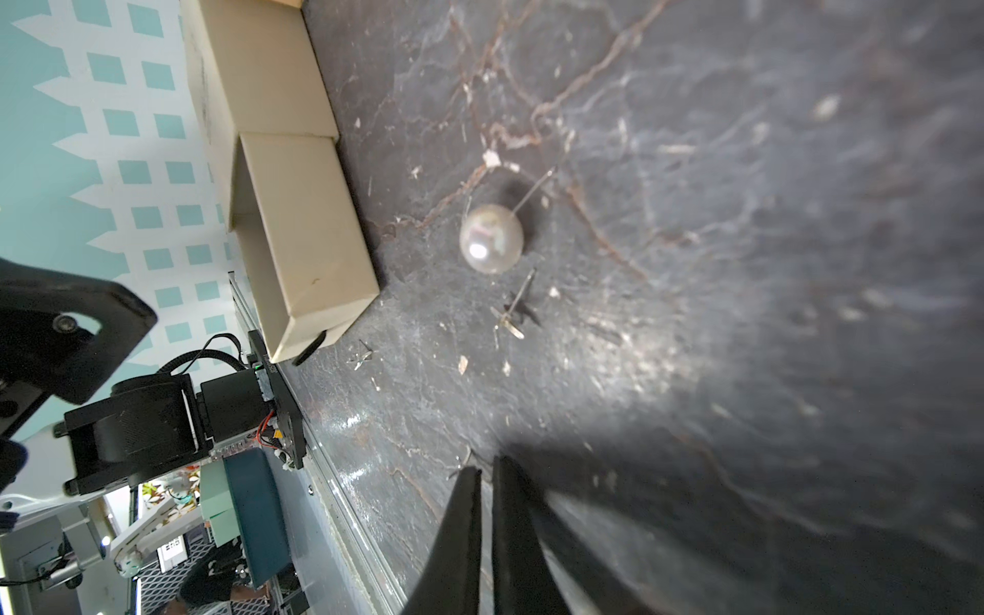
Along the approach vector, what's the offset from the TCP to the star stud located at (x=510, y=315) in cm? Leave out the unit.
0.9
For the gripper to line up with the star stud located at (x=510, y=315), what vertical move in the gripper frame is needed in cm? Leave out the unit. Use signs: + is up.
4.8
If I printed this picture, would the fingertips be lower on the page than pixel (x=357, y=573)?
no
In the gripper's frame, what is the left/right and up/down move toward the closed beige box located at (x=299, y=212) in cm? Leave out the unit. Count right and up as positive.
(-6.5, 5.9)
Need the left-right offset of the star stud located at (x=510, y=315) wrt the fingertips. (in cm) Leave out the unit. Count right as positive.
0.6
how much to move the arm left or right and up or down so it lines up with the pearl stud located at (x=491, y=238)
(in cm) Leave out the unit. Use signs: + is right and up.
(0.1, 6.7)
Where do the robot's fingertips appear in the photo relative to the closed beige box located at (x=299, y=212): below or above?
below
